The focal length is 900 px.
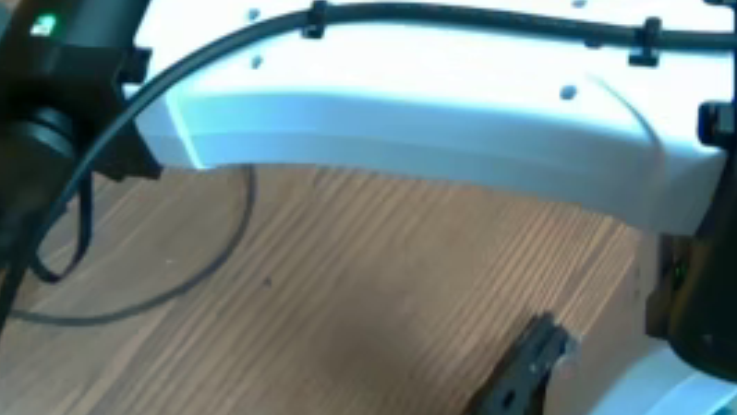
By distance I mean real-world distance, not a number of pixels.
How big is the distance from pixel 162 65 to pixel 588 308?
1.908 ft

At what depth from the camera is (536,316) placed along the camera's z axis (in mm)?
765

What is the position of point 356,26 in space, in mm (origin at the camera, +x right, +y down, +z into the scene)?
(-5, -59, 293)

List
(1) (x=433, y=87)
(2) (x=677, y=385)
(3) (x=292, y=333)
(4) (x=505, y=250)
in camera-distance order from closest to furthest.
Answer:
(1) (x=433, y=87) < (2) (x=677, y=385) < (3) (x=292, y=333) < (4) (x=505, y=250)

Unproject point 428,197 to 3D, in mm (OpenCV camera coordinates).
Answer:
(45, -8, 746)

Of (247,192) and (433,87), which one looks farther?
(247,192)

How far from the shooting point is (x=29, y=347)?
1.735ft

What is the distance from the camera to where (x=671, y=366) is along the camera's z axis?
37.3cm

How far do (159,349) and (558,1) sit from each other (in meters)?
0.375

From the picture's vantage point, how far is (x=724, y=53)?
0.280 meters

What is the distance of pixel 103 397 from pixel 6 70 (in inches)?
11.72

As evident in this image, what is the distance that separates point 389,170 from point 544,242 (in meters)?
0.511

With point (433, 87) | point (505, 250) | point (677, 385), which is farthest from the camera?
point (505, 250)

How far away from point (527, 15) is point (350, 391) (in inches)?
16.14

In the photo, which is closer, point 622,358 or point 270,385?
point 622,358

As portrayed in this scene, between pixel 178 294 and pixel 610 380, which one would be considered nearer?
pixel 610 380

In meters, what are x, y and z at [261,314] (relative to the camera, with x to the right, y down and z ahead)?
(-0.076, 0.074, 0.626)

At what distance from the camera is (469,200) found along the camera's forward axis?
76.9 cm

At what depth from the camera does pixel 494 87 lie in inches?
10.94

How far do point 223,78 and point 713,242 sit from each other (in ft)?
0.507

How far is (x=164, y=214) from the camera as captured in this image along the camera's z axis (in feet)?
2.001

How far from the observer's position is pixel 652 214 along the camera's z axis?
292 millimetres

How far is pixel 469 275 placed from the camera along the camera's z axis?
29.21 inches
